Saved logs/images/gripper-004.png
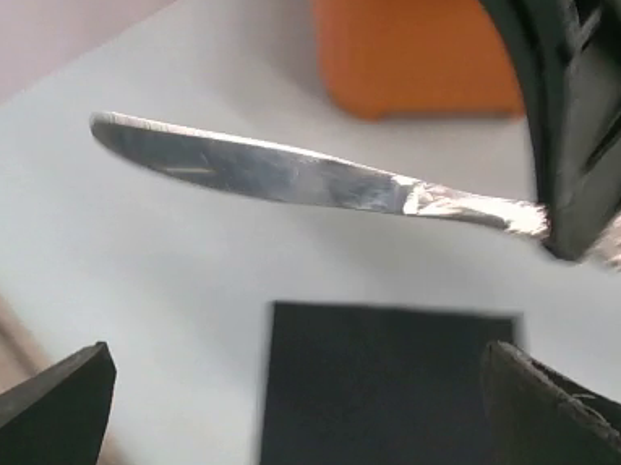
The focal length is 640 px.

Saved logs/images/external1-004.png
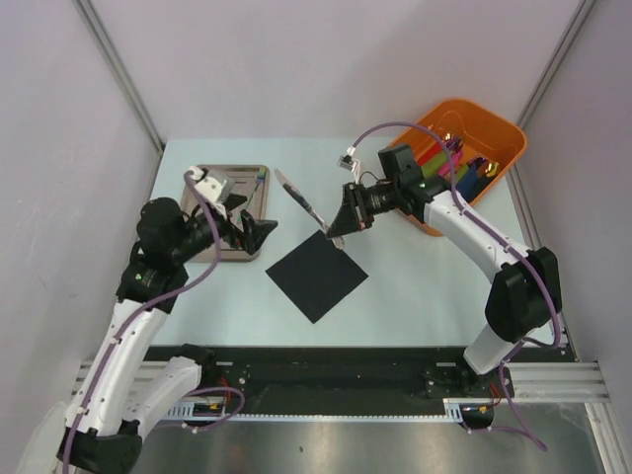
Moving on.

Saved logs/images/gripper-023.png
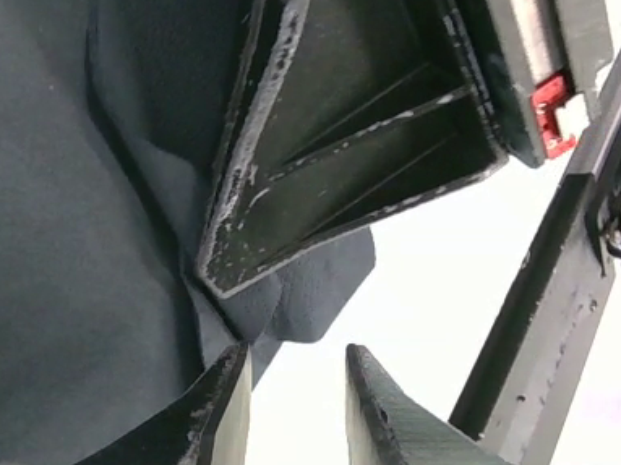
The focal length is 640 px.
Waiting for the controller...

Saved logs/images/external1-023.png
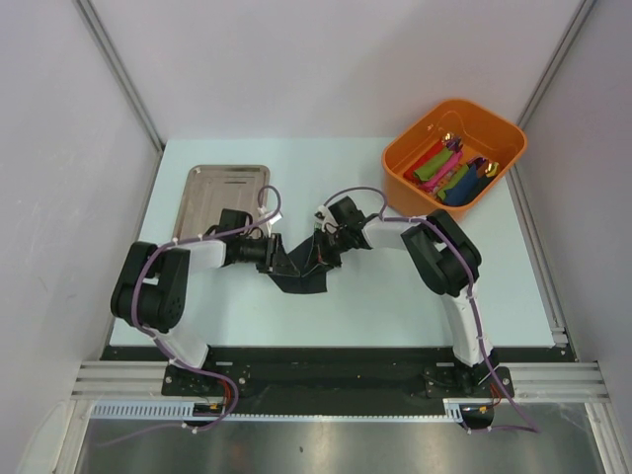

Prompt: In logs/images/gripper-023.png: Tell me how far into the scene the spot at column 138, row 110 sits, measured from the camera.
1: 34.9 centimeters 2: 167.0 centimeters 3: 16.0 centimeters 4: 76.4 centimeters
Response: 3

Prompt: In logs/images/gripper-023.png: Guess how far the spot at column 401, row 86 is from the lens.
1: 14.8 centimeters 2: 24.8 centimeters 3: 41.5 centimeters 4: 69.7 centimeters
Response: 1

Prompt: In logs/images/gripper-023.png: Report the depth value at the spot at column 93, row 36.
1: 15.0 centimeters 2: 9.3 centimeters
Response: 1

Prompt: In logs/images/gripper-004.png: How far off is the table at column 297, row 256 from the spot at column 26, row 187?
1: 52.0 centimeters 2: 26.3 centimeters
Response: 2

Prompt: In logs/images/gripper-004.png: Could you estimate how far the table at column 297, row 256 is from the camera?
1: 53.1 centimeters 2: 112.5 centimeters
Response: 1

